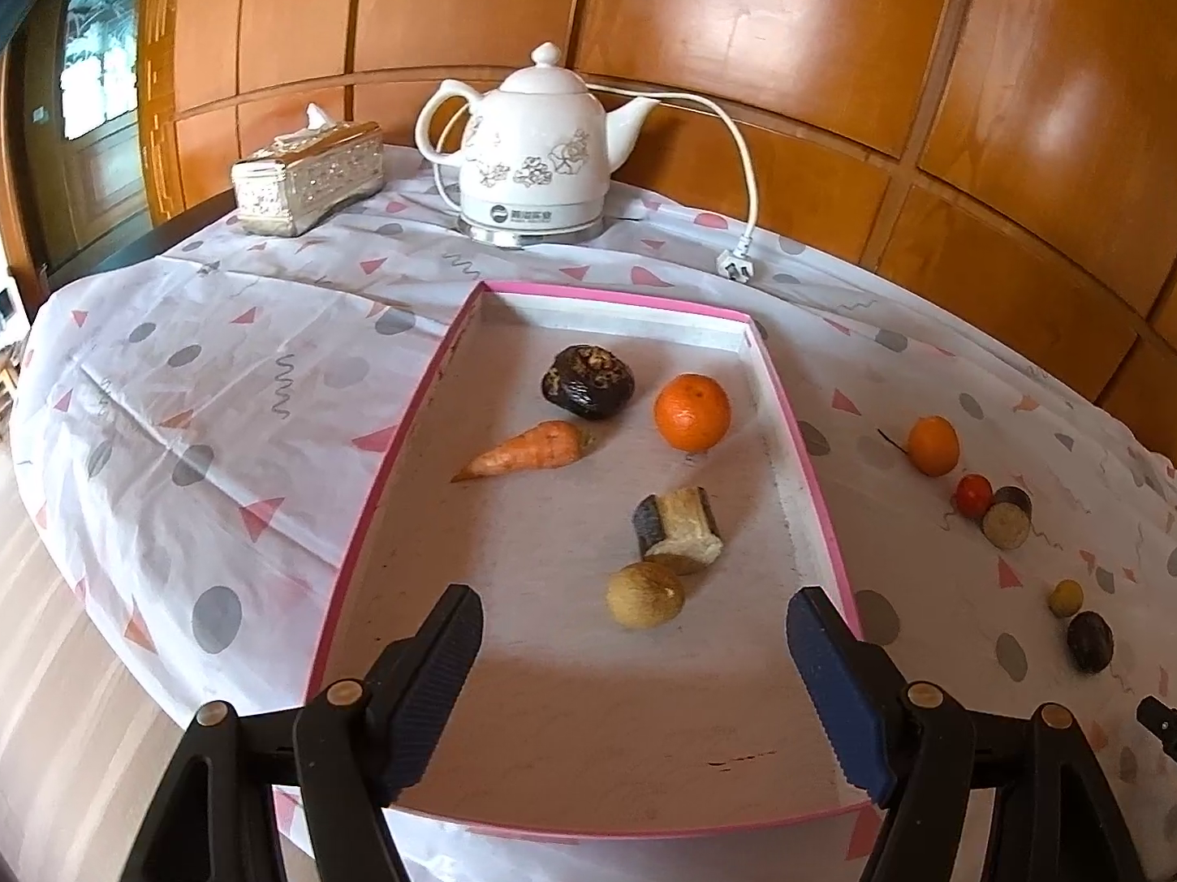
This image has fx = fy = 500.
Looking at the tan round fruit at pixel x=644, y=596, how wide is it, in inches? Approximately 1.1 in.
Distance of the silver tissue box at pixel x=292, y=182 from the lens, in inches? Approximately 14.9 in.
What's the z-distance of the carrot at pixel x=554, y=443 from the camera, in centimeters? Approximately 22.5 cm.
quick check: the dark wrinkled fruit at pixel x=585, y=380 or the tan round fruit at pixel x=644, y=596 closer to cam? The tan round fruit.
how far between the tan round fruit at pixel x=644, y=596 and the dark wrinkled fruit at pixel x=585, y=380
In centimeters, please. Approximately 12.4 cm.
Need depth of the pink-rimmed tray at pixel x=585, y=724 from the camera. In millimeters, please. Approximately 157 mm.
